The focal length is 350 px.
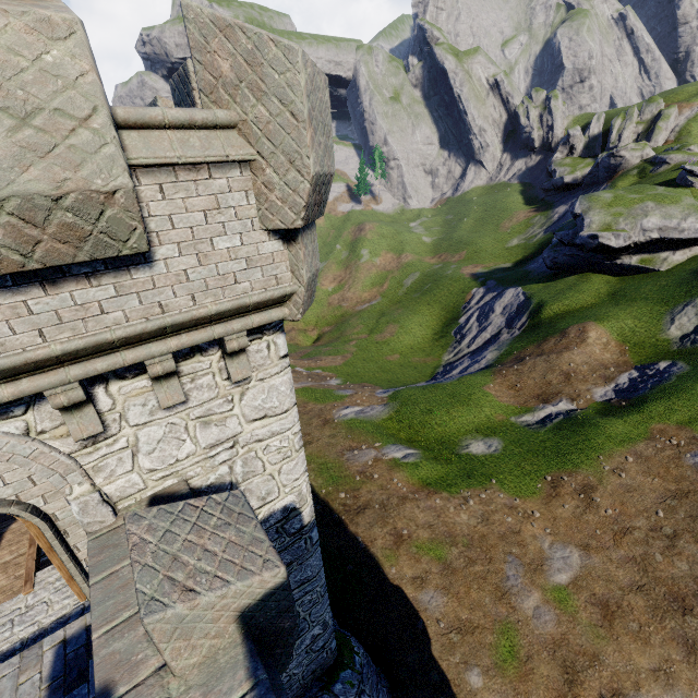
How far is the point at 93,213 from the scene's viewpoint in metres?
3.12

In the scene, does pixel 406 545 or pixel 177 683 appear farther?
pixel 406 545

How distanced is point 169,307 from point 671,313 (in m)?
34.9

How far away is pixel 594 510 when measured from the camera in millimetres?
16844

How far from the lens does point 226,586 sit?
3.31 metres

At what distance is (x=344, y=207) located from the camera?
78.6m

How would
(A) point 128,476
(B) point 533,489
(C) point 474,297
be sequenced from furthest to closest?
(C) point 474,297 > (B) point 533,489 > (A) point 128,476

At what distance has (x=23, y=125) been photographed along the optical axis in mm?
2648

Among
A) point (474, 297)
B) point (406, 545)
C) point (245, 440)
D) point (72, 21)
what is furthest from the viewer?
point (474, 297)

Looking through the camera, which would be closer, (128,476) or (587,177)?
(128,476)

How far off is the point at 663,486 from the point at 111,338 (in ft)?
75.3

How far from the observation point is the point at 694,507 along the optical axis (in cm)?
1560

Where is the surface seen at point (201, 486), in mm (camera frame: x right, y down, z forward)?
(-2450, 2287, 5785)

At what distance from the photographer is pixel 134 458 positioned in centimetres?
498

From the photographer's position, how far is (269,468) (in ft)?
21.5

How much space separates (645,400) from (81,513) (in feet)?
90.1

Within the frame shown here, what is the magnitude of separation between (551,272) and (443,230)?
35.1 meters

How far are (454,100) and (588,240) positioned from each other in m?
62.7

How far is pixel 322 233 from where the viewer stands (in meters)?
75.4

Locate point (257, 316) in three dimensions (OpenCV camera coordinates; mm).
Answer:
(-1296, -458, 4965)

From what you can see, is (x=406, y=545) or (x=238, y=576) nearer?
(x=238, y=576)

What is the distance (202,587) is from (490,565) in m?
16.2

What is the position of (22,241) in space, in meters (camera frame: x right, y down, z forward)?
(-2.77, -0.91, 2.96)
